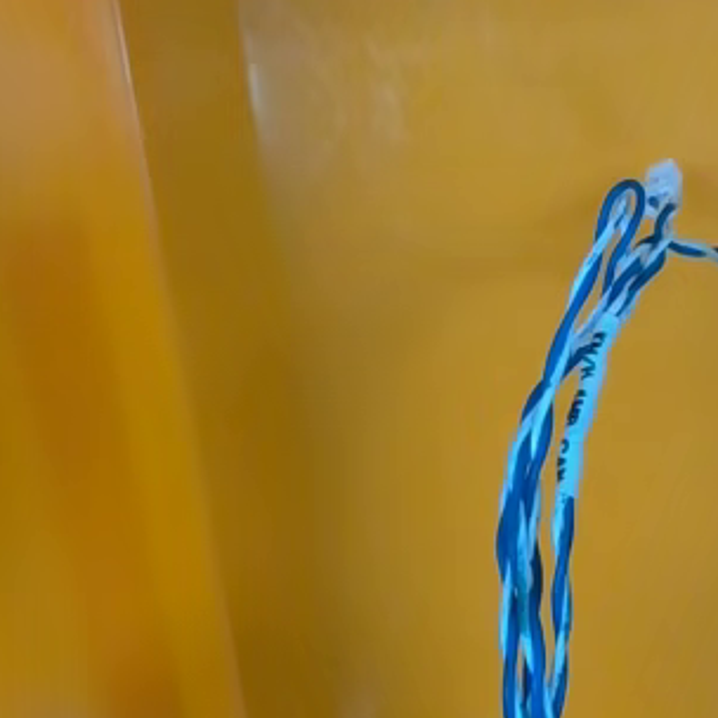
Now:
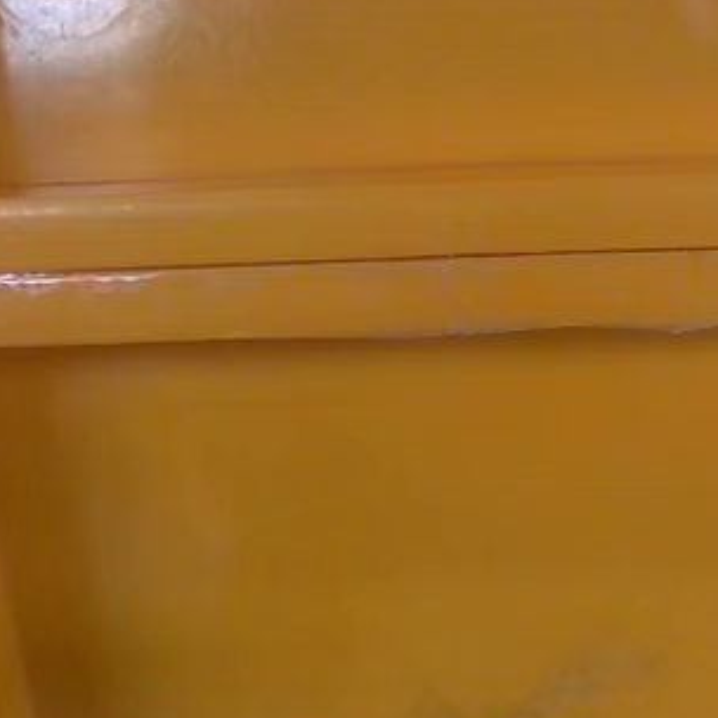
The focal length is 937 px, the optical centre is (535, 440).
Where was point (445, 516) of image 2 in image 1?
out of view
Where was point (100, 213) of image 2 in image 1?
out of view
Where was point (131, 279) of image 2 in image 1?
out of view
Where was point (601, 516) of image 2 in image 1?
out of view
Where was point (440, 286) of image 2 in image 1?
out of view
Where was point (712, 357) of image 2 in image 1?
out of view
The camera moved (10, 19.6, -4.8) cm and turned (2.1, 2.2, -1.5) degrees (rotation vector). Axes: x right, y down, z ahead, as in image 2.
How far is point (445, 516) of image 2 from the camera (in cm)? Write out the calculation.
Same point in image 1: out of view, so can't triangulate
Depth by eye: about 27.4 cm
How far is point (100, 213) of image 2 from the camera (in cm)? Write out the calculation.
Same point in image 1: out of view, so can't triangulate
Depth by eye: about 19.0 cm
